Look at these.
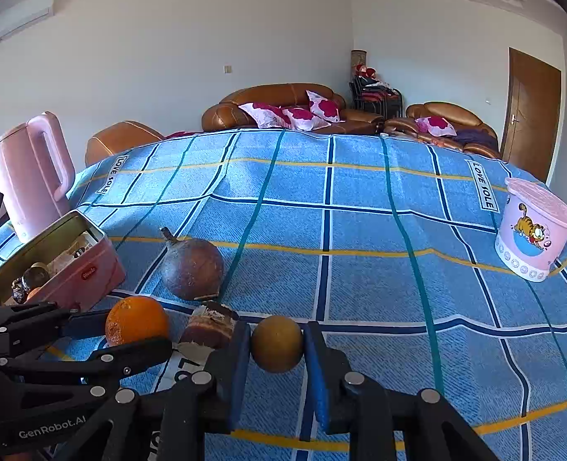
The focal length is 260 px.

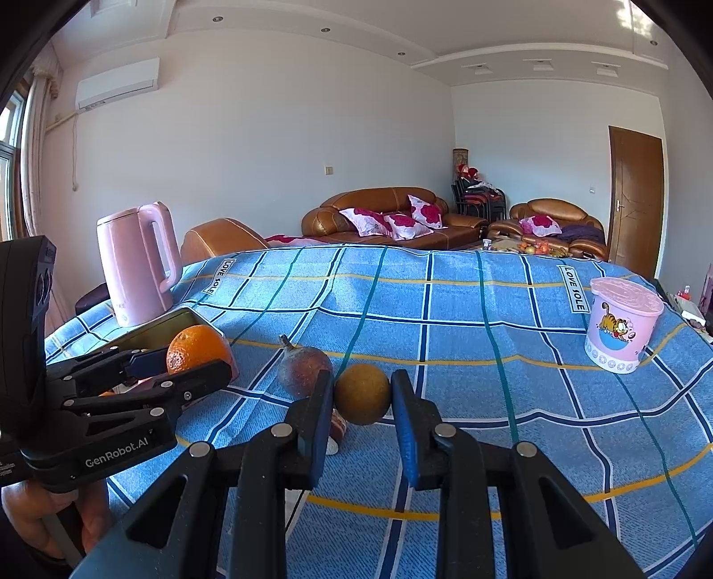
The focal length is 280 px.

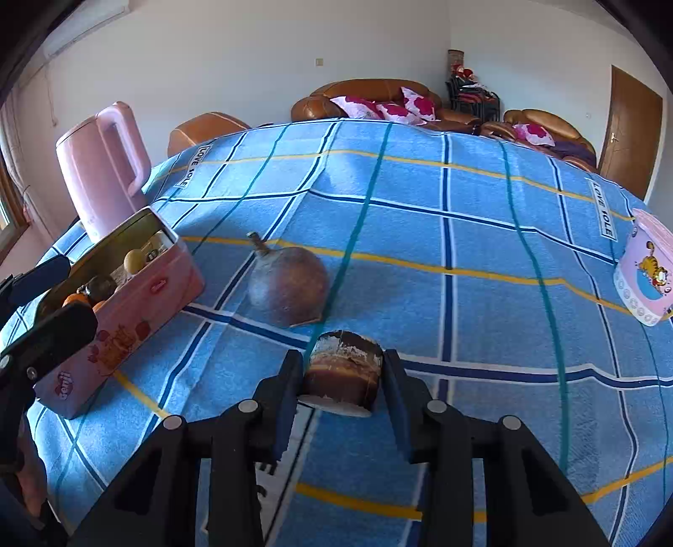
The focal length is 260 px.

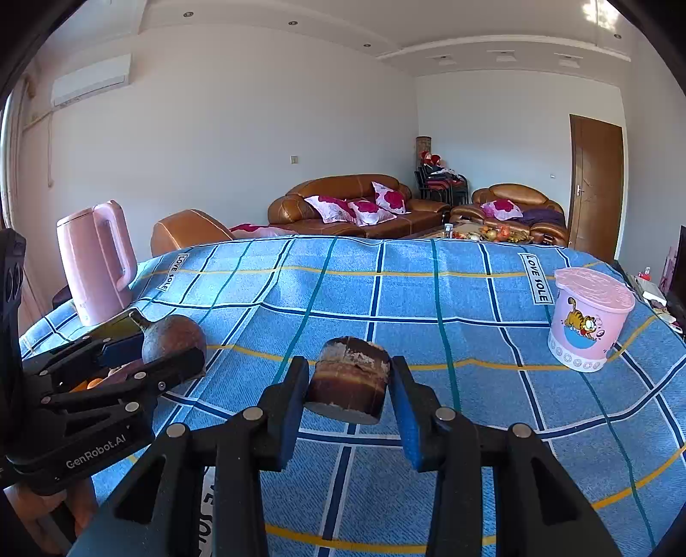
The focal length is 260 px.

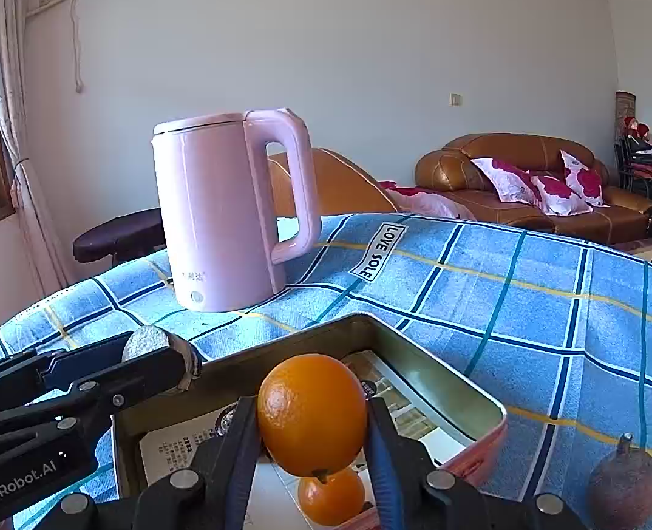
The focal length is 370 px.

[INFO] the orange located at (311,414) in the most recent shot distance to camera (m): 0.1
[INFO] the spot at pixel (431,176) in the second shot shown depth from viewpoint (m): 3.6
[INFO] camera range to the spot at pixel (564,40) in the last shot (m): 2.6
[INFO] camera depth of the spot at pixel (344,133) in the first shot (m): 2.5
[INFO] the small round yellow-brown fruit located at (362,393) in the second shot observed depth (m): 0.1
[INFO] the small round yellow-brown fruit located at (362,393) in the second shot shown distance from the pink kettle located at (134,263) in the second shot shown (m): 0.5
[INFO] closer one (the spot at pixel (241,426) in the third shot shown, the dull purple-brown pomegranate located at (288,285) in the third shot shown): spot at pixel (241,426) in the third shot shown
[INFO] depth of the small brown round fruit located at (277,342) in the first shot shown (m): 0.1
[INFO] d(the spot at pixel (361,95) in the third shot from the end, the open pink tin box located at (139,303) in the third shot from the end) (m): 2.7
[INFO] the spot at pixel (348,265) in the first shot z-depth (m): 0.2
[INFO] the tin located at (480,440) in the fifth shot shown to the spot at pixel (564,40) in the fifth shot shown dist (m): 4.0
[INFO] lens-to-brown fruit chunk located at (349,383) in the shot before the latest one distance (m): 0.1
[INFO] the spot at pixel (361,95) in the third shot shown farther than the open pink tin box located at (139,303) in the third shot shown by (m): 1.9
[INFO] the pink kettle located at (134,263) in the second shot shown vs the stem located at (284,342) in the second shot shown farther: pink kettle
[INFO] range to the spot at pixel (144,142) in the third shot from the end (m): 1.4
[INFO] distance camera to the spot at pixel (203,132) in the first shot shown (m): 2.4
